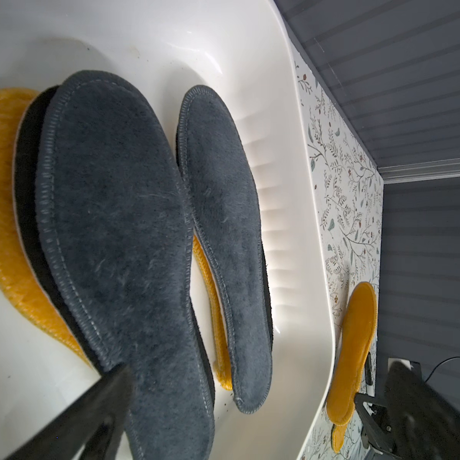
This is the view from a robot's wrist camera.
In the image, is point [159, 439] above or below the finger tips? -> below
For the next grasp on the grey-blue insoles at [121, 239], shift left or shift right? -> left
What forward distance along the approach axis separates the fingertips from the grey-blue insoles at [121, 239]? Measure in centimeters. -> 6.3
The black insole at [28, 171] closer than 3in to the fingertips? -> no
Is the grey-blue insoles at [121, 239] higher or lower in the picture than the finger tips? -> higher
